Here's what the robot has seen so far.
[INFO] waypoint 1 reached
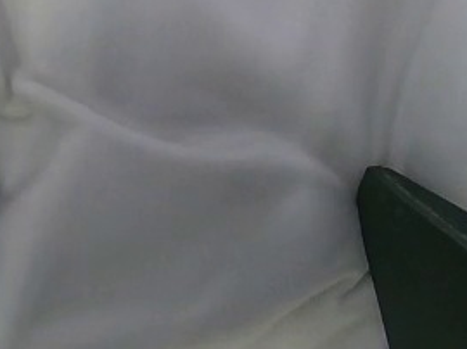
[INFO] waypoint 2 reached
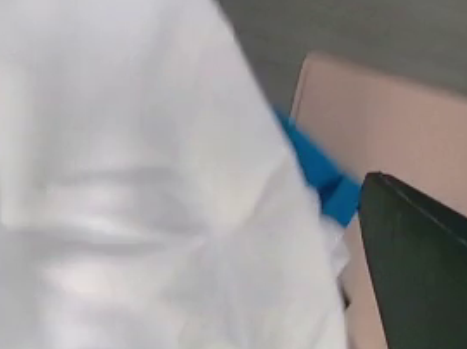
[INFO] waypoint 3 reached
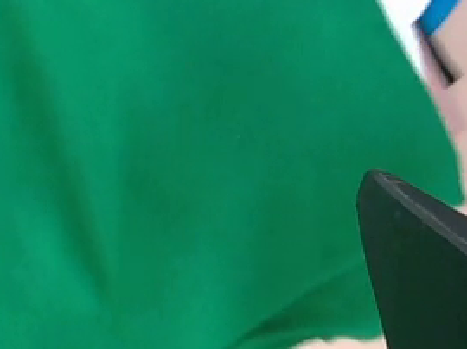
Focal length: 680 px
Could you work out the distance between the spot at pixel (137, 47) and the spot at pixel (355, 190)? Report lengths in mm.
Roughly 87 millimeters.
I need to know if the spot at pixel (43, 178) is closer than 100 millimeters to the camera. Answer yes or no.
no
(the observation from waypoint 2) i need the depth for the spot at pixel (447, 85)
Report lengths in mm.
363 millimeters, roughly.
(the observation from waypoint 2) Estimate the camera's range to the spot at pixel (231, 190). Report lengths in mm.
Its depth is about 270 millimeters.
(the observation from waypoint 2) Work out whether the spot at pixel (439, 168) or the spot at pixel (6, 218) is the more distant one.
It's the spot at pixel (439, 168).
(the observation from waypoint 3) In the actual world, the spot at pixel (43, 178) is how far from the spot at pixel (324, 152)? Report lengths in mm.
approx 98 millimeters
